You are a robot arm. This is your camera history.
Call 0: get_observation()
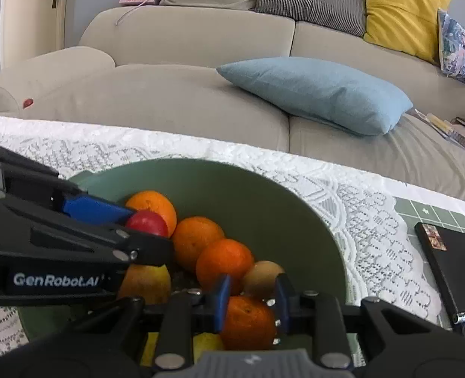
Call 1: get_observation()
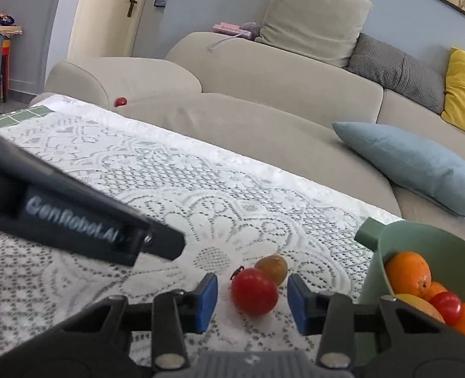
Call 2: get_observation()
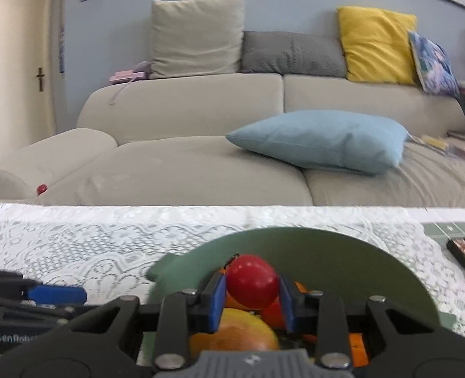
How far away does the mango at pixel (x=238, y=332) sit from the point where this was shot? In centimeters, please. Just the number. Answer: 17.3
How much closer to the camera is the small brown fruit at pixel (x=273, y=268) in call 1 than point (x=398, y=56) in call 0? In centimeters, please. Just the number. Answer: 78.1
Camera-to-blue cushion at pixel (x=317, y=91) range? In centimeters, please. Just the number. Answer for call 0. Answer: 58.0
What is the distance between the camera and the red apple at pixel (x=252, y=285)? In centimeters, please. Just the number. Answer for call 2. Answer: 13.4
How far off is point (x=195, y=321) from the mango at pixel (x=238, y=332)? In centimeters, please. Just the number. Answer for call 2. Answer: 9.9
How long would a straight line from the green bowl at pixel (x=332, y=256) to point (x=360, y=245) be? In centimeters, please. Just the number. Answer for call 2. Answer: 2.9
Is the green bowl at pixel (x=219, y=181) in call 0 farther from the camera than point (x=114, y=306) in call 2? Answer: yes
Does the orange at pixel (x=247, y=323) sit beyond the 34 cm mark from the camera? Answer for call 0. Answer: no
